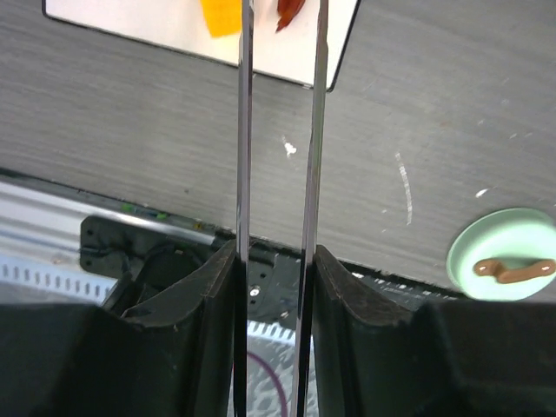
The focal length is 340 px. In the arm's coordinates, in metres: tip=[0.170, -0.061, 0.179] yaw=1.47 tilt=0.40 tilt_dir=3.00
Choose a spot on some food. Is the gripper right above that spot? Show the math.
Food: pixel (222, 15)
Spot straight below the gripper: (272, 139)
Offset right in the image ≈ -0.033 m
Offset up in the image ≈ 0.094 m
Image right, in the arm's axes = (cos(yaw), sin(yaw)) = (cos(1.47), sin(1.47)) = (0.101, 0.995)
Image up, in the arm's axes = (-sin(yaw), cos(yaw)) = (-0.995, 0.101)
Move = offset right × image right + offset up × image up = -0.033 × (0.101, 0.995) + 0.094 × (-0.995, 0.101) = (-0.097, -0.023) m
New position = tip + move = (0.170, -0.061) + (-0.097, -0.023) = (0.073, -0.084) m
Length of the move = √((-0.097)² + (-0.023)²) = 0.100 m
Lined up (within 0.02 m)? 0.100 ≥ 0.02, so no
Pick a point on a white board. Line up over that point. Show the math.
White board: pixel (170, 23)
Spot straight below the gripper: (272, 139)
Offset right in the image ≈ -0.073 m
Offset up in the image ≈ 0.089 m
Image right, in the arm's axes = (cos(yaw), sin(yaw)) = (cos(1.47), sin(1.47)) = (0.101, 0.995)
Image up, in the arm's axes = (-sin(yaw), cos(yaw)) = (-0.995, 0.101)
Move = offset right × image right + offset up × image up = -0.073 × (0.101, 0.995) + 0.089 × (-0.995, 0.101) = (-0.096, -0.064) m
New position = tip + move = (0.170, -0.061) + (-0.096, -0.064) = (0.074, -0.125) m
Length of the move = √((-0.096)² + (-0.064)²) = 0.115 m
Lined up before moving (within 0.02 m)? 0.115 ≥ 0.02, so no
